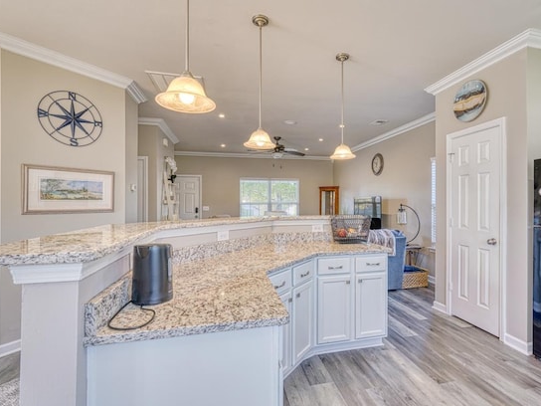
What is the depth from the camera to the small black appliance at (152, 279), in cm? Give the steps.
Edges: (152, 243), (151, 305)
Actual size parallel to the image plane ~ 26.1 cm
Size in the image = sqrt((152 - 151)**2 + (305 - 243)**2) = 62 px
Focal length ~ 300 px
Distance from the camera = focal length * actual size / size in the image = 300 * 26.1 / 62 = 126.3 cm
